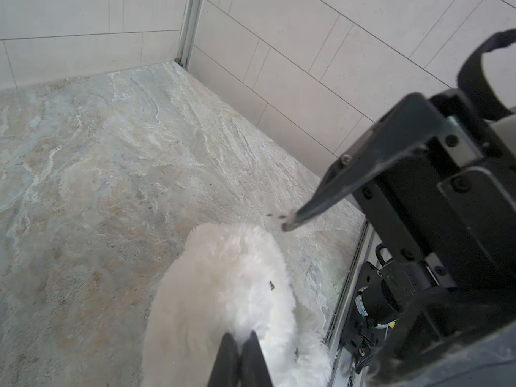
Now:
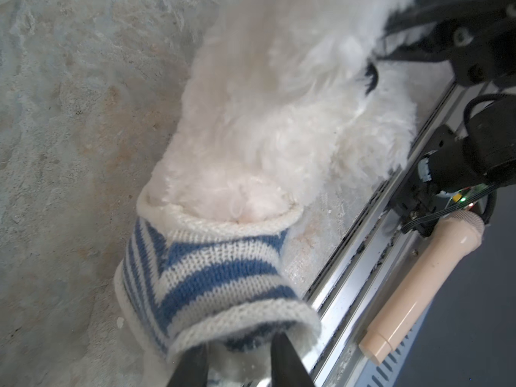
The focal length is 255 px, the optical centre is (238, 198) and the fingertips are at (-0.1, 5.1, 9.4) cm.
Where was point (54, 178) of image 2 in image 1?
[31, 379]
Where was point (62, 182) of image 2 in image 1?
[38, 383]
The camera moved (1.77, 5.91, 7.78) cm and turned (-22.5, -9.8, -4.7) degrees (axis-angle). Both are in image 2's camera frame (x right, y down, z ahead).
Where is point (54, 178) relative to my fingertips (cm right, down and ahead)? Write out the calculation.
Match in image 1: (31, 379)
Lens distortion: small, but non-square pixels can throw off triangulation
Estimated depth ≈ 26.2 cm
Right of the camera = (x - centre x) * depth / focal length = (54 - 238) * 26.2 / 255 = -18.9 cm
Down from the camera = (y - centre y) * depth / focal length = (178 - 198) * 26.2 / 255 = -2.1 cm
From the fingertips = (right, down, depth) - fingertips = (-18.9, -2.1, 26.2) - (-0.1, 5.1, 9.4) = (-18.8, -7.2, 16.8) cm
Between the fingers? no
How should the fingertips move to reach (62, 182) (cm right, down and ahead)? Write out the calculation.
Match in image 1: (38, 383)
Lens distortion: small, but non-square pixels can throw off triangulation
Estimated depth ≈ 26.3 cm
Right of the camera = (x - centre x) * depth / focal length = (62 - 238) * 26.3 / 255 = -18.2 cm
Down from the camera = (y - centre y) * depth / focal length = (182 - 198) * 26.3 / 255 = -1.7 cm
From the fingertips = (right, down, depth) - fingertips = (-18.2, -1.7, 26.3) - (-0.1, 5.1, 9.4) = (-18.1, -6.8, 16.9) cm
Between the fingers? no
